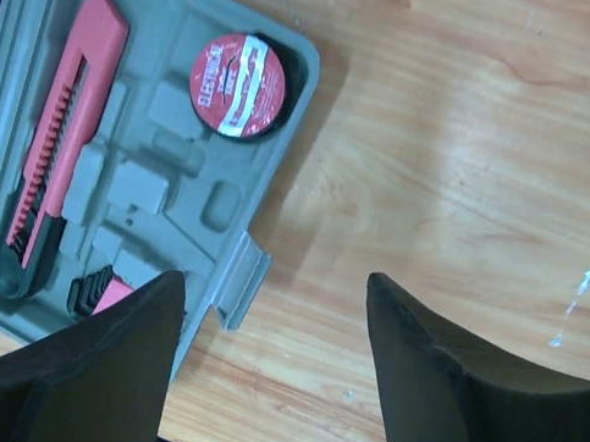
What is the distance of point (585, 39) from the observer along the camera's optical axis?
18.3 centimetres

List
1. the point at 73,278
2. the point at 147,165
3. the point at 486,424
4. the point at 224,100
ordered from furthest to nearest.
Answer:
the point at 73,278
the point at 147,165
the point at 224,100
the point at 486,424

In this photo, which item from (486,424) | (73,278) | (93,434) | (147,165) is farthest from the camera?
(73,278)

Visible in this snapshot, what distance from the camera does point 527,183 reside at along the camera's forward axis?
202mm

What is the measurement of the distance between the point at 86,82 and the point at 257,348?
0.154 metres

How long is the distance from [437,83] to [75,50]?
0.522 feet

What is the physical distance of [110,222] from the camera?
23.5 cm

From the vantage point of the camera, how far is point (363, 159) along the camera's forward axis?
0.213m

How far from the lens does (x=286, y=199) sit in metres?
0.225

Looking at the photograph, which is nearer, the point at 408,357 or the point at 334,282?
the point at 408,357

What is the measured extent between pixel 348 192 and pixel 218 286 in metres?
0.073

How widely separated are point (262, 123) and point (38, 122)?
110mm

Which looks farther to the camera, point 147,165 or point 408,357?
point 147,165

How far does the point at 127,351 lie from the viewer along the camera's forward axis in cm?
10.1

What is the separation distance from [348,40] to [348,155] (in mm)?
49

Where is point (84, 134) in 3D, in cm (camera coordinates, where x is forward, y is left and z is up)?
(21.9, 9.7, 4.0)

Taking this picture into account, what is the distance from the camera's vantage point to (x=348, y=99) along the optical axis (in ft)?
0.681

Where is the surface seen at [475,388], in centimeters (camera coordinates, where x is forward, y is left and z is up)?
(6.4, -2.5, -2.3)

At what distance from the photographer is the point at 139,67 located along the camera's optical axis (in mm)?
216

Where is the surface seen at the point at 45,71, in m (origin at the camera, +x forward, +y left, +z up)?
(0.213, 0.113, 0.068)

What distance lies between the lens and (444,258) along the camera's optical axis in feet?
0.712

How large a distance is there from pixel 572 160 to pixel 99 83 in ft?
0.678

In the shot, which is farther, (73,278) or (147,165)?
(73,278)
